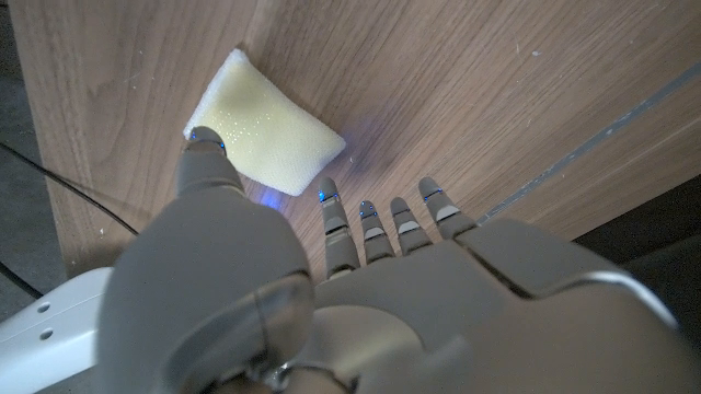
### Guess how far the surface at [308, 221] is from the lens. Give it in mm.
301 millimetres

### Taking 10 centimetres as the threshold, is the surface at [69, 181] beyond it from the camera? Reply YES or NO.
YES

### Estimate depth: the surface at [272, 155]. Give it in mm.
195 millimetres

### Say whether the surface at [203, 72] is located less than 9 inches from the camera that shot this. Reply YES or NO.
YES

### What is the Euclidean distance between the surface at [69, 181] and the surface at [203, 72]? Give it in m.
0.16 metres

